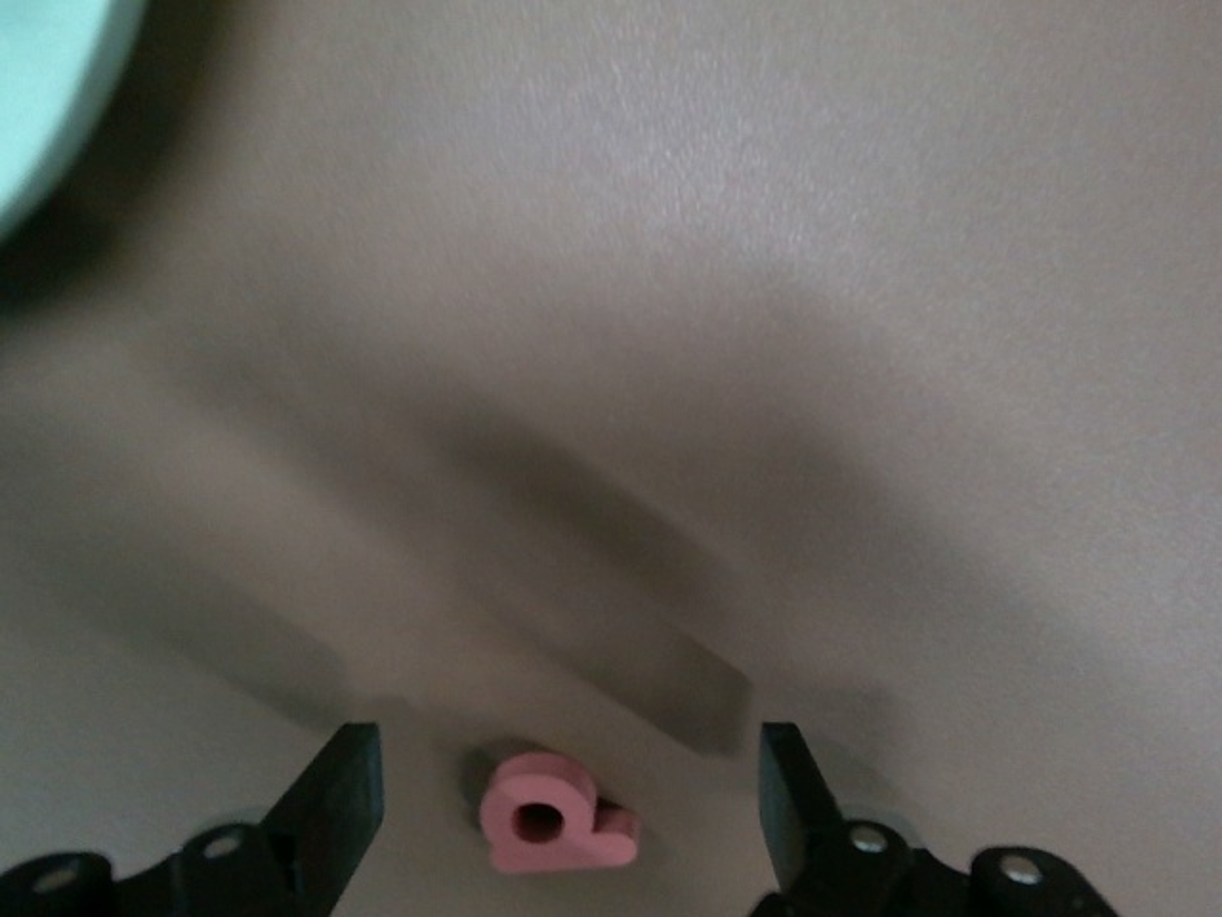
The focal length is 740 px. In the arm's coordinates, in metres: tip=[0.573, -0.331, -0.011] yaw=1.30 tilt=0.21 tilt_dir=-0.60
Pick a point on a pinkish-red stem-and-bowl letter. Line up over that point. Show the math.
Pinkish-red stem-and-bowl letter: pixel (554, 818)
Going straight down, the gripper lands at: (570, 746)
Offset right in the picture ≈ -0.004 m
Offset up in the picture ≈ -0.017 m
Picture right, in the arm's axes = (cos(yaw), sin(yaw)) = (cos(1.30), sin(1.30)) = (0.267, 0.964)
Picture up, in the arm's axes = (-sin(yaw), cos(yaw)) = (-0.964, 0.267)
Move = offset right * picture right + offset up * picture up = -0.004 * (0.267, 0.964) + (-0.017) * (-0.964, 0.267) = (0.015, -0.008) m
Target = tip + move = (0.573, -0.331) + (0.015, -0.008) = (0.588, -0.339) m
Length of the move = sqrt(0.015^2 + (-0.008)^2) = 0.017 m
Lined up before moving (within 0.02 m)? 0.017 < 0.02, so yes
